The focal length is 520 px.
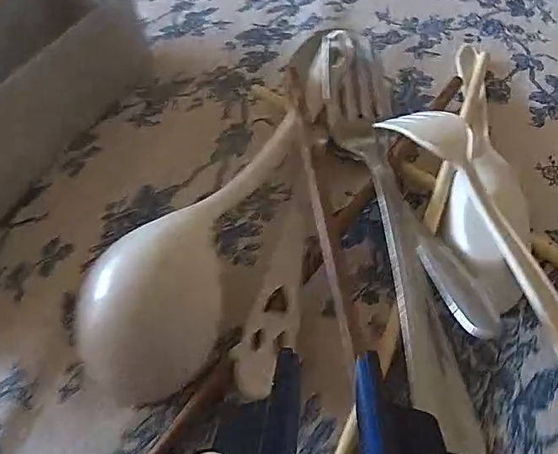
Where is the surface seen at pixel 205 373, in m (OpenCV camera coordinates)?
(-0.024, 0.047, 0.161)

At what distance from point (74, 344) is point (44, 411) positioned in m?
0.027

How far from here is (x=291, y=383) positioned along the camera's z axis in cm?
10.5

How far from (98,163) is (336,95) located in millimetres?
116

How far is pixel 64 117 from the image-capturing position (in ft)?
0.783

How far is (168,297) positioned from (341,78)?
0.119 metres

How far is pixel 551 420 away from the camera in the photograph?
0.431 feet

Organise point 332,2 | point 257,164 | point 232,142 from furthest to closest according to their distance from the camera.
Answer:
point 332,2 > point 232,142 > point 257,164

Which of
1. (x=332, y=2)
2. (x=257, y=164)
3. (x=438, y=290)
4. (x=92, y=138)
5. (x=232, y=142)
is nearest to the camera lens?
(x=438, y=290)

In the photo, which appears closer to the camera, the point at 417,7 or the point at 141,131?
the point at 141,131

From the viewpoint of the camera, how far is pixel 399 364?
15.3cm

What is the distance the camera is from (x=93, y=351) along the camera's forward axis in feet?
0.504

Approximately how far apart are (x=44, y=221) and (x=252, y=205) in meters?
0.097

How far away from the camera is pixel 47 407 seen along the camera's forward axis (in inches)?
6.26

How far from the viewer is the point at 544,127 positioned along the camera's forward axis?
212mm

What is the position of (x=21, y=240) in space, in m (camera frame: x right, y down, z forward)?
(-0.117, 0.005, 0.213)

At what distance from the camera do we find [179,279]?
155mm

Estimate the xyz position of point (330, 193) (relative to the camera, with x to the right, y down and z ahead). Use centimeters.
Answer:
(2.0, -1.3, 20.2)

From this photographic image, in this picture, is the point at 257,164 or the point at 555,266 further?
the point at 257,164

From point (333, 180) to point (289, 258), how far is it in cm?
4.2

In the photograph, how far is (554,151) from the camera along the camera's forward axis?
0.660ft

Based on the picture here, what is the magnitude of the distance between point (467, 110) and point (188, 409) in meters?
0.157

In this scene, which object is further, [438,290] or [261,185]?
[261,185]
